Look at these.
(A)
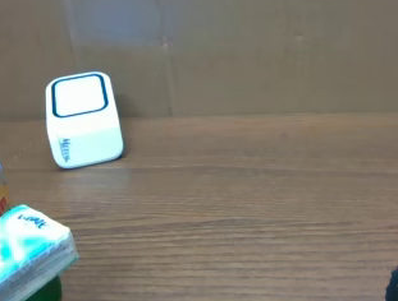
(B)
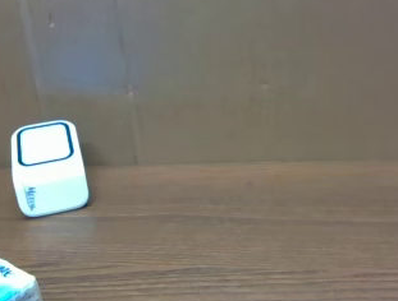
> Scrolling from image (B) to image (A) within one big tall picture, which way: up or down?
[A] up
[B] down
B
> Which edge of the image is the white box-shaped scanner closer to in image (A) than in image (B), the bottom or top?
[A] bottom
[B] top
B
